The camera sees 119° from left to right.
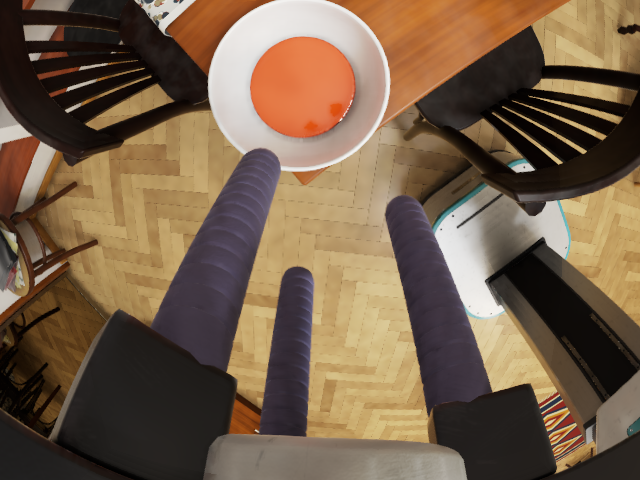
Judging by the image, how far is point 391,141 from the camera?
3.372 ft

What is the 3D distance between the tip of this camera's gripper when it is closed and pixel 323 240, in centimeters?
105.1

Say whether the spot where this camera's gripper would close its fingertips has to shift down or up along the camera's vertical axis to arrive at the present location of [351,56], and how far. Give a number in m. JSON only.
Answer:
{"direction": "up", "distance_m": 0.157}

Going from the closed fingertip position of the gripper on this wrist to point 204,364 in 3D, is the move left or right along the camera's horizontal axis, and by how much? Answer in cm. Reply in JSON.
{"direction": "left", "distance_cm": 2.0}

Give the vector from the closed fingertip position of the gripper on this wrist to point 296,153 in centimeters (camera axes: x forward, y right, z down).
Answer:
(13.3, -2.2, -6.8)

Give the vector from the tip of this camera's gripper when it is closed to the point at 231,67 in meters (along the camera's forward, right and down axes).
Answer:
(0.100, -0.080, -0.144)

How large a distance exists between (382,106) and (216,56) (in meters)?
0.144

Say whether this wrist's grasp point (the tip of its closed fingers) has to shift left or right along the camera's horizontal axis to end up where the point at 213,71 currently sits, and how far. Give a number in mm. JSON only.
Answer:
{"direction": "left", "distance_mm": 90}

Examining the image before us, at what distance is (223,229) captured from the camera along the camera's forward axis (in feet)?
0.235

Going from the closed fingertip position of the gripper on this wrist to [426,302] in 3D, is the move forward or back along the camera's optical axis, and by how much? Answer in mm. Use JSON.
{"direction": "back", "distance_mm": 60}

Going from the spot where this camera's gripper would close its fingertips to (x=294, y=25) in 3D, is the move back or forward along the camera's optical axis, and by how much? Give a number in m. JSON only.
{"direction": "forward", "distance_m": 0.091}

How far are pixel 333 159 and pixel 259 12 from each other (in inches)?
5.61

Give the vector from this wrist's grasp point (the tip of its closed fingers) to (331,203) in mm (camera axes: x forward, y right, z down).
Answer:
(990, 42, -123)

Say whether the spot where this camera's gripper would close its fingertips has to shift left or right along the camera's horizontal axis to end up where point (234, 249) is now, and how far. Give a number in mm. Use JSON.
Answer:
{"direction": "left", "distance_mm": 20}

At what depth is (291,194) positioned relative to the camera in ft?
3.689

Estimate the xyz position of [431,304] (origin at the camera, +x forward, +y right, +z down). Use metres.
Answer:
(0.079, 0.030, 0.018)

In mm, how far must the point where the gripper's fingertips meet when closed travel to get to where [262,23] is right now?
201

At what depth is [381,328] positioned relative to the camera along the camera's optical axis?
1351 millimetres

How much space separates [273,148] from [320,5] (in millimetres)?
135

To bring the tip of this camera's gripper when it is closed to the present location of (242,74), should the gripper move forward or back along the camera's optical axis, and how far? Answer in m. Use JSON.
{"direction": "forward", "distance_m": 0.114}
